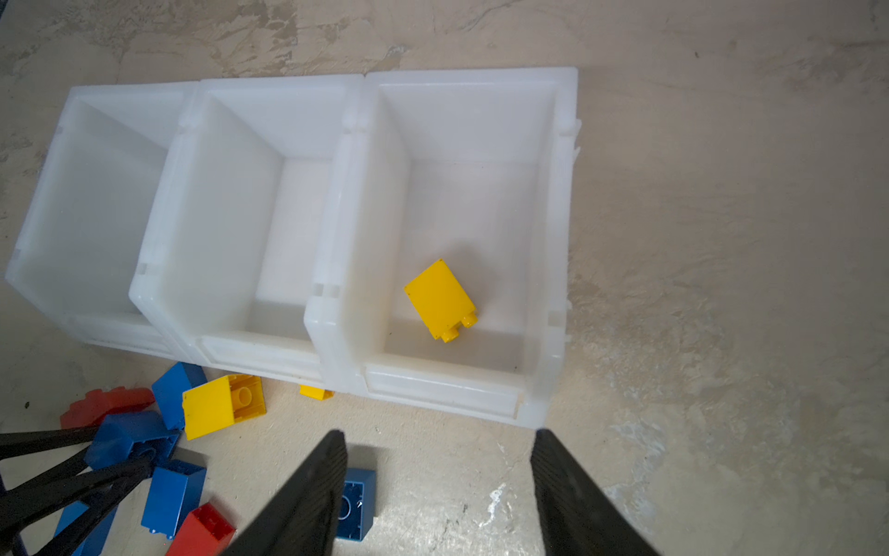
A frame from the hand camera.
If the blue brick @ [177, 481] were knocked straight sideways toward the farther of the photo's left and right edges, which edge would it head for, right or left? Right
Should the gripper head left in the camera's view if it wants to get sideways closer to the blue brick @ [177, 481]? Yes
